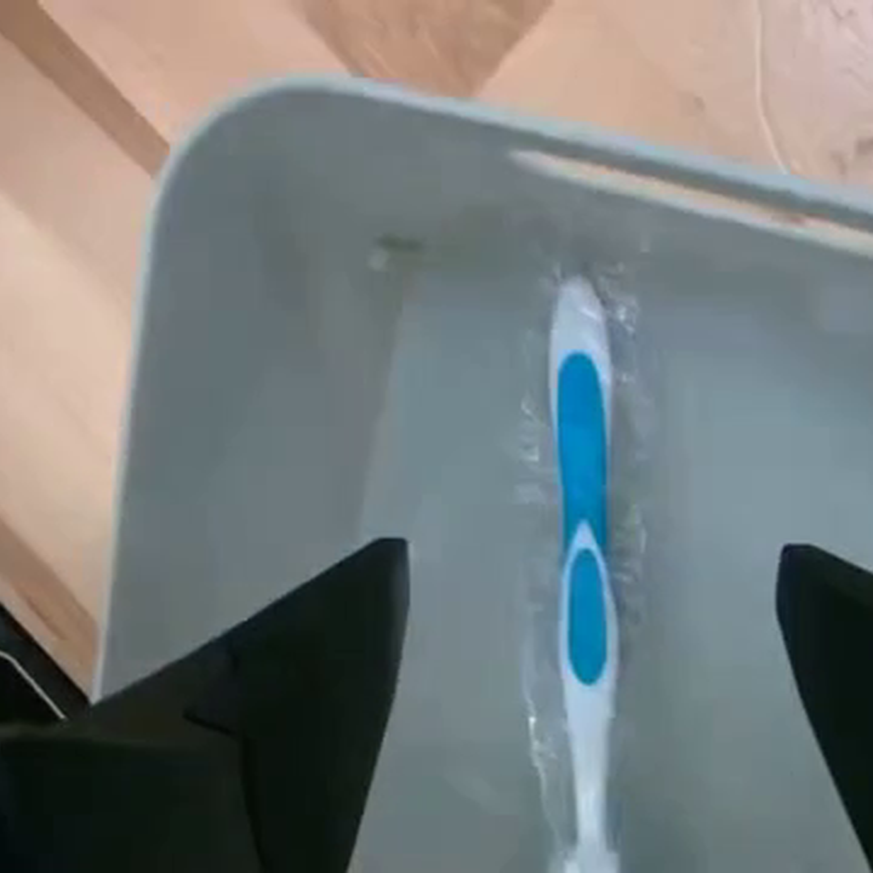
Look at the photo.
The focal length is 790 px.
Turned upside down by a half turn, would the image show the toothbrush at x=580, y=350 in its left half?
Options: yes | no
Answer: yes
If a crop mistakenly cut the toothbrush at x=580, y=350 out of the photo, which half was removed, right or left?
Options: right | left
Answer: right
